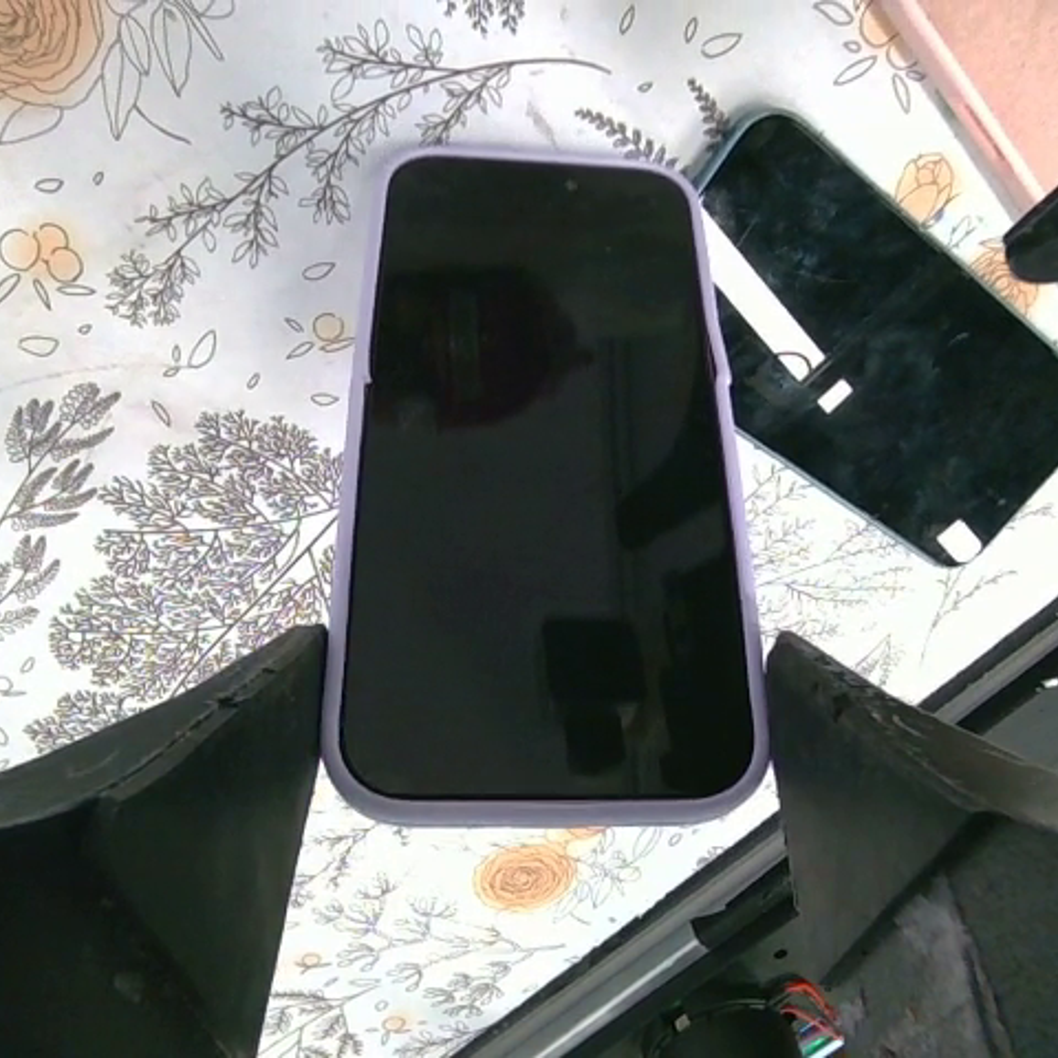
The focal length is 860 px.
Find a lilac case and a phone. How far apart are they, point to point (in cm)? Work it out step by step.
Lilac case: pixel (406, 814), depth ≈ 13.1 cm
Phone: pixel (547, 649), depth ≈ 14.3 cm
Offset in the image plane ≈ 3.2 cm
Depth offset = 14.3 - 13.1 = 1.2 cm
Distance = √(offset in the image plane² + depth offset²) = √(3.2² + 1.2²) = 3.4 cm
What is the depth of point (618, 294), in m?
0.178
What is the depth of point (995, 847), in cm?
7.0
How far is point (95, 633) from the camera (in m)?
0.251
